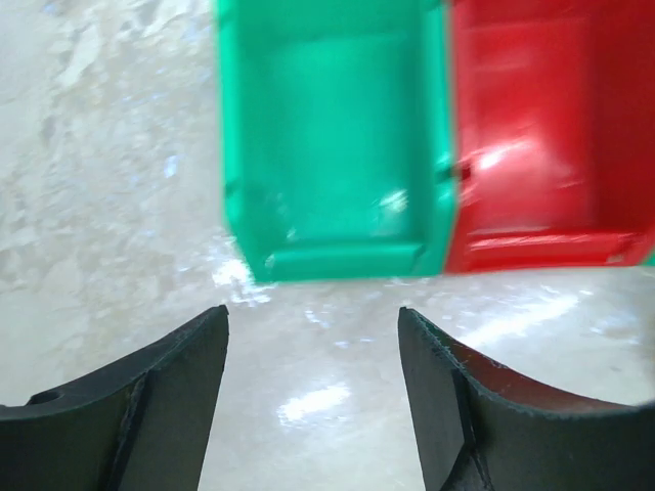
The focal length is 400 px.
**Point (x=611, y=280) is it farther from camera than point (x=472, y=473)? Format: JSON**
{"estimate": true}

**What's the z-distance of point (x=479, y=304) from the camera? Report lengths in centimeters. Format: JSON**
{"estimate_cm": 27.8}

**Distance, point (x=611, y=280) to point (x=472, y=473)? Report lengths in centimeters. Format: JSON**
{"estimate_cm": 26.0}

**Tell me if point (x=498, y=474) is beyond 10 cm from the camera. Format: JSON**
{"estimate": false}

**What distance is point (x=546, y=348) from the camera at? Report lengths in centimeters. Format: JSON**
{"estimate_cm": 27.6}

**Which is farther from the spot the photo was taken from, point (x=444, y=388) or point (x=86, y=61)? Format: JSON**
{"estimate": "point (x=86, y=61)"}

